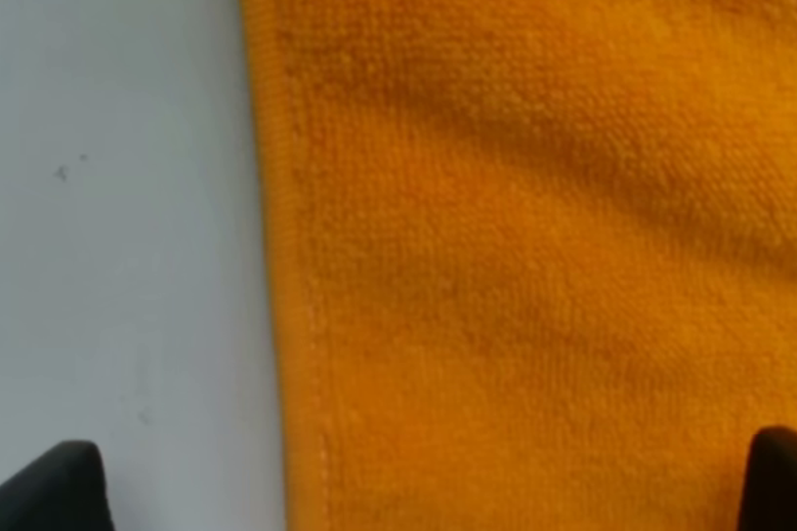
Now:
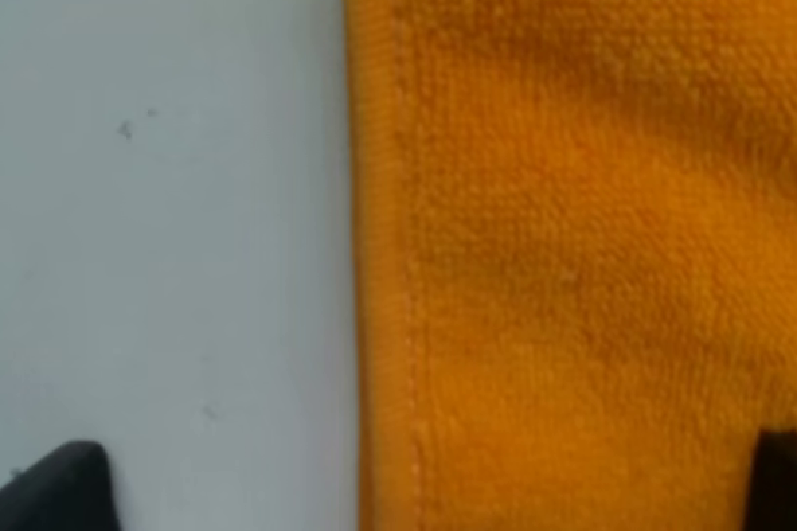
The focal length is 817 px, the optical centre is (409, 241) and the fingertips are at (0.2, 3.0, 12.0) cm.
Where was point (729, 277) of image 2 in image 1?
[578, 280]
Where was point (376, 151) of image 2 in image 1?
[278, 185]
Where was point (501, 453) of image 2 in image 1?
[398, 440]
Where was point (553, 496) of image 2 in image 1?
[445, 476]
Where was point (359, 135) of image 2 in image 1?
[263, 173]
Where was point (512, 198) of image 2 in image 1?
[393, 220]
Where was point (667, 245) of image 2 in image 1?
[525, 255]
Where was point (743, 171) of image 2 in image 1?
[585, 191]
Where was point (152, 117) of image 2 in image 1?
[83, 160]
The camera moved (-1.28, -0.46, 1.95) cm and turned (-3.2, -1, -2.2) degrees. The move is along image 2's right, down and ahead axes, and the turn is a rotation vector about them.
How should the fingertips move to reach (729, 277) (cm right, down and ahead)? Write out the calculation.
Same point in image 1: (578, 280)
Lens distortion: small
With the camera's turn undone = (578, 280) rotated by (3.2, 1, 2.2) degrees = (592, 241)
Shift in x = 592 - 729 = -137 px
Pixels from centre = 592 - 409 = 183 px
Depth = (focal length · move right - pixels from centre · move ahead) / shift = (817 · (-1.28) - 183 · 1.95) / (-137) = (-1045.76 - 356.85) / (-137) = -1402.61 / (-137) = 10.2 cm
Right of the camera = (x - centre x) · depth / focal length = (729 - 409) · 10.2 / 817 = 4.0 cm
Down from the camera = (y - centre y) · depth / focal length = (277 - 241) · 10.2 / 817 = 0.4 cm
Offset = (right, down, depth) - fingertips = (4.0, 0.4, 10.2) - (0.2, 3.0, 12.0) = (3.8, -2.6, -1.8) cm
Between the fingers? no
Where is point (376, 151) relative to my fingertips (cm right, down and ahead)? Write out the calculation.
Same point in image 1: (278, 185)
Lens distortion: small
With the camera's turn undone = (278, 185) rotated by (3.2, 1, 2.2) degrees = (295, 134)
Shift in x = 295 - 376 = -81 px
Pixels from centre = 295 - 409 = -114 px
Depth = (focal length · move right - pixels from centre · move ahead) / shift = (817 · (-1.28) - (-114) · 1.95) / (-81) = (-1045.76 - (-222.3)) / (-81) = -823.46 / (-81) = 10.2 cm
Right of the camera = (x - centre x) · depth / focal length = (376 - 409) · 10.2 / 817 = -0.4 cm
Down from the camera = (y - centre y) · depth / focal length = (151 - 241) · 10.2 / 817 = -1.1 cm
Offset = (right, down, depth) - fingertips = (-0.4, -1.1, 10.2) - (0.2, 3.0, 12.0) = (-0.6, -4.1, -1.8) cm
Between the fingers? no
